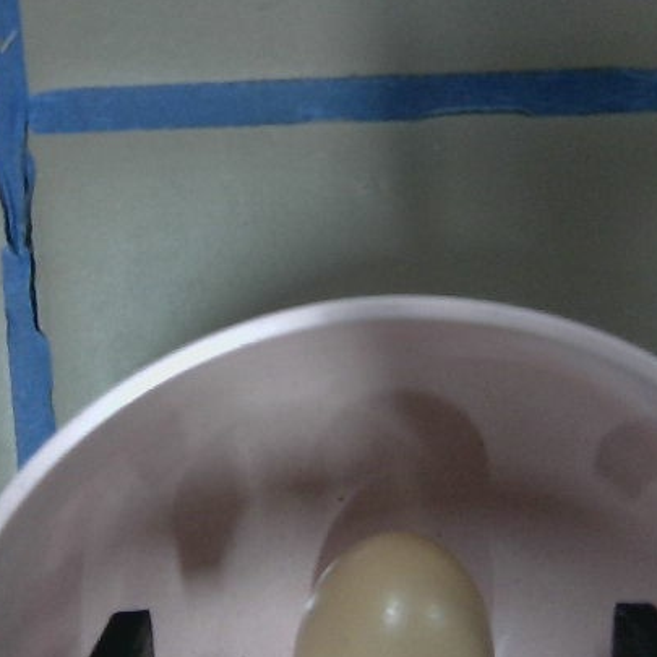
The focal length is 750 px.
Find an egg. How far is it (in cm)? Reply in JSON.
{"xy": [391, 651], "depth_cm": 14.9}
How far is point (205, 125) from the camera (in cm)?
17.0
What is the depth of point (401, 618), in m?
0.150
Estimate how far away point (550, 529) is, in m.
0.169
